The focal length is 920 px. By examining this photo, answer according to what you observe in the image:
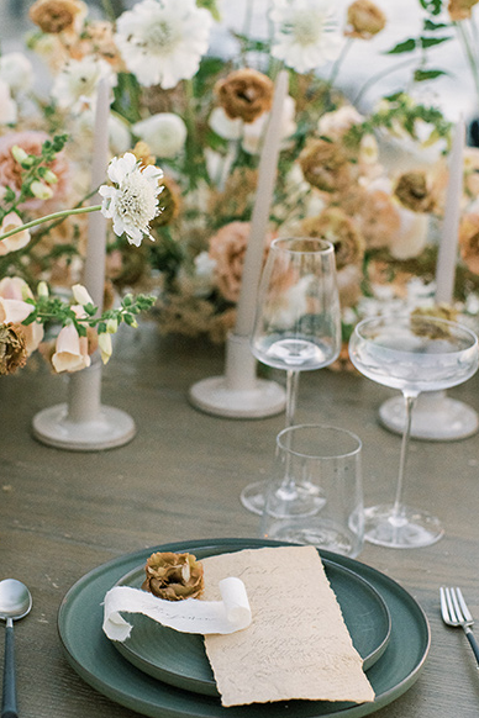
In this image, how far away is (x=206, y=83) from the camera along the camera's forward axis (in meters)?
1.42

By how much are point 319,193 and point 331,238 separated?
12 centimetres

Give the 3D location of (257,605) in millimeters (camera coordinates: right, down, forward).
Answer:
(14, 195, 736)

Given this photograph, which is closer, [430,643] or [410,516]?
[430,643]

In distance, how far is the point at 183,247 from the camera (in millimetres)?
1401

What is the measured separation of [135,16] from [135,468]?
55cm

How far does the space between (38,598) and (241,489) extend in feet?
0.94

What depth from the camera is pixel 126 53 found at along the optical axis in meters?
1.14

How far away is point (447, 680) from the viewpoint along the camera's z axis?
718 mm

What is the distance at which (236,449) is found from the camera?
1.11 metres

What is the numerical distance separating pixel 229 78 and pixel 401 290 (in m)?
0.50

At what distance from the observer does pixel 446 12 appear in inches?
49.9

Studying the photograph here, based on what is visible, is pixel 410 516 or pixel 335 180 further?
pixel 335 180

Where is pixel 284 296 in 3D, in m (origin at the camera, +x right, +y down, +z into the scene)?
(0.05, -0.07, 1.00)

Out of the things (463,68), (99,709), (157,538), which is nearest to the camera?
(99,709)

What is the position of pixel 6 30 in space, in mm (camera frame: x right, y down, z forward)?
(-761, -1076, 2984)

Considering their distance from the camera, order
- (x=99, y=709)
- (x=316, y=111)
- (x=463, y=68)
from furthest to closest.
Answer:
(x=463, y=68)
(x=316, y=111)
(x=99, y=709)

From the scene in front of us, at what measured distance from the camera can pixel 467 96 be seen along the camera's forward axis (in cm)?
306

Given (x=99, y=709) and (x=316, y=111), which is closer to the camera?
(x=99, y=709)

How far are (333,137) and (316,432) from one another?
63 centimetres

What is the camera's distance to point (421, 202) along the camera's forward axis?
1287mm

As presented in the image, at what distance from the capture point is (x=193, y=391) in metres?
1.24

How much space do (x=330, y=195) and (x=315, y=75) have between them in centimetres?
23
